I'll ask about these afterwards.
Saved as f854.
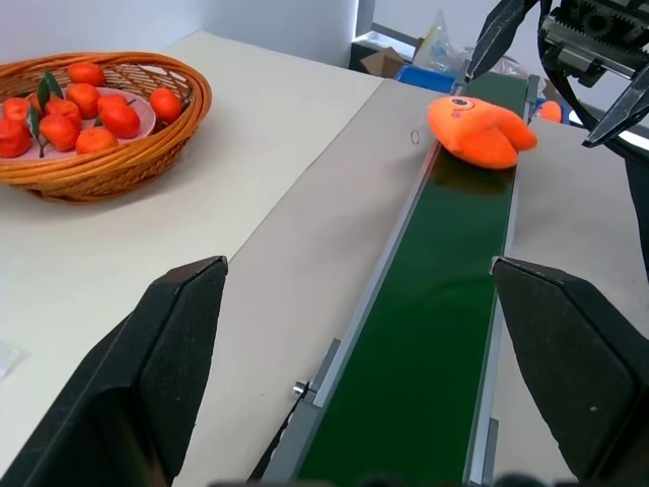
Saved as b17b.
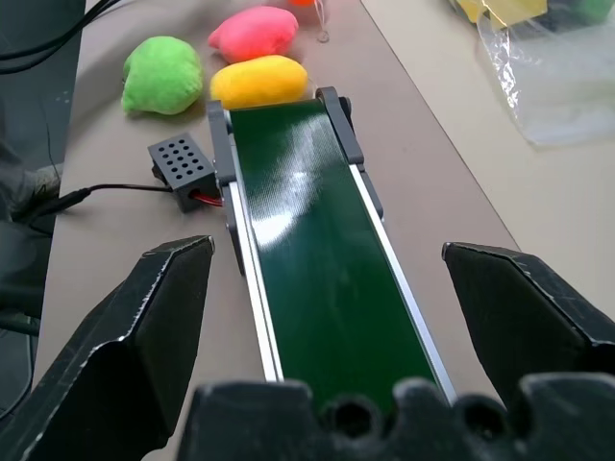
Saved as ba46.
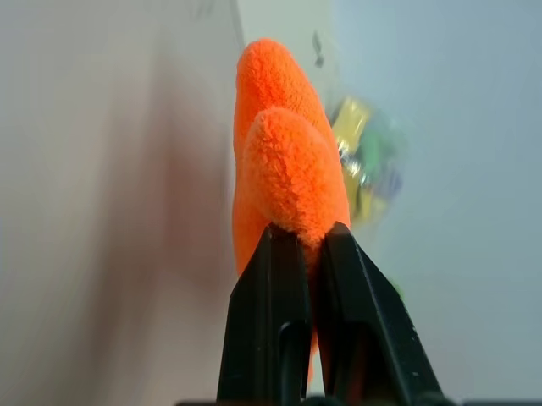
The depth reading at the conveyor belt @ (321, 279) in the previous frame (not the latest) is 22 cm.
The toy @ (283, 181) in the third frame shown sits 8 cm from the camera.
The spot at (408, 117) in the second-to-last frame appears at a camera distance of 40 cm.
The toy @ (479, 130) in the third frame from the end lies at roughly 36 cm from the camera.
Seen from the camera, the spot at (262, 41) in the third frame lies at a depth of 11 cm.
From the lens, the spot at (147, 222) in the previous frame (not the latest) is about 32 cm away.
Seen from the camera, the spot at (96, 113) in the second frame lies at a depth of 39 cm.
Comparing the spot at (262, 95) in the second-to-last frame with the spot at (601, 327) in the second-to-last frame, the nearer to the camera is the spot at (601, 327) in the second-to-last frame.
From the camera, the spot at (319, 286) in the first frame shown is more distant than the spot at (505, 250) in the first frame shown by 5 cm.
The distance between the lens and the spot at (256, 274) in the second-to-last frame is 22 cm.
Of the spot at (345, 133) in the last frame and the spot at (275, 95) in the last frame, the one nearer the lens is the spot at (275, 95) in the last frame.
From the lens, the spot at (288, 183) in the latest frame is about 8 cm away.
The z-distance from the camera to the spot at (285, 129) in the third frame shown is 8 cm.
